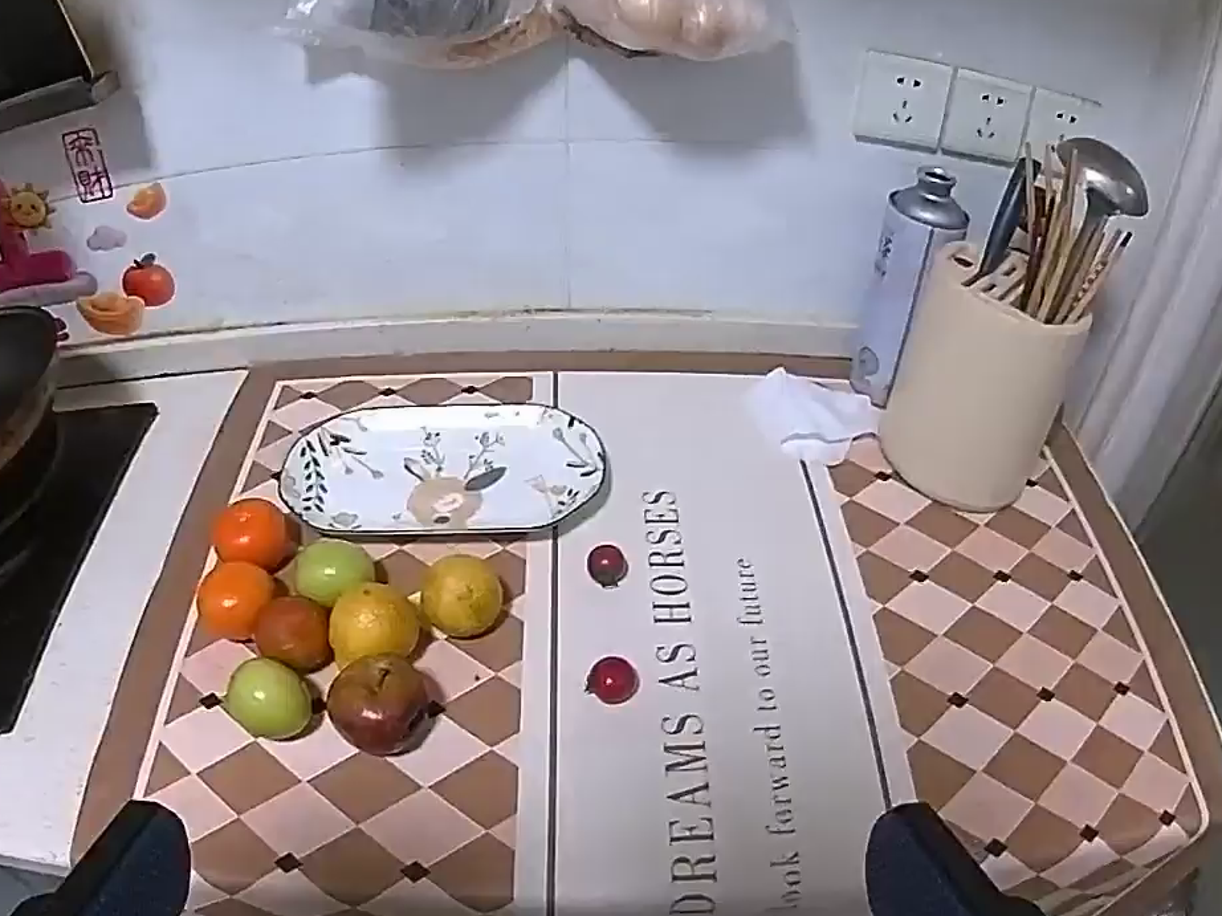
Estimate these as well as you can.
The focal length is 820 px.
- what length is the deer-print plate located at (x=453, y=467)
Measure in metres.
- 0.277 m
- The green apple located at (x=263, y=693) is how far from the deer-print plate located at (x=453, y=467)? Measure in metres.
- 0.276 m
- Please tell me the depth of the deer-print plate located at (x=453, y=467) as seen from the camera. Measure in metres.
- 0.704 m
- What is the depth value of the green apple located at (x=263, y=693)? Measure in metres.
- 0.519 m
